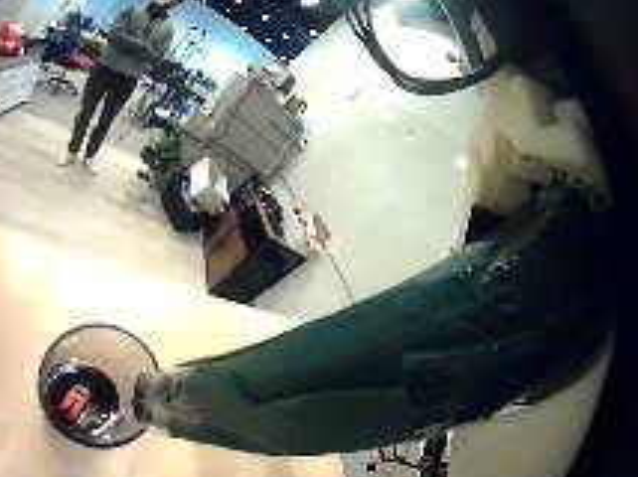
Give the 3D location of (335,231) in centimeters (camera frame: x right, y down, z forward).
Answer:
(12.0, -5.5, 172.4)

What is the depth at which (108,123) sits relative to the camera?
3.637ft

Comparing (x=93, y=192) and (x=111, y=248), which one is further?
(x=93, y=192)

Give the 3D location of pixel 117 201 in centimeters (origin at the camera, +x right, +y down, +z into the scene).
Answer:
(-152.9, -37.6, 128.1)

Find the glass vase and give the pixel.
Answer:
(93, 386)

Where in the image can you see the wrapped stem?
(398,356)

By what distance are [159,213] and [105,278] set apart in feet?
5.344

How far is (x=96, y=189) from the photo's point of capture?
1.149 metres

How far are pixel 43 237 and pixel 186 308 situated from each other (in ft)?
3.840

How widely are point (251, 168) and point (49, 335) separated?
2.251 meters

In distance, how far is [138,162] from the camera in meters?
1.851

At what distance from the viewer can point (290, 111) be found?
211.9 centimetres

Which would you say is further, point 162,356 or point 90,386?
point 162,356

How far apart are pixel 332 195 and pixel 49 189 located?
2.149 m

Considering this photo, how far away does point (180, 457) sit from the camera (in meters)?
0.237

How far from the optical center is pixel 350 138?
2030 mm

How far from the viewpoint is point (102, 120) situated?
1.057 metres

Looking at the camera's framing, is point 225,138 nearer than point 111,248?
No

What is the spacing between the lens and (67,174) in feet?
3.112
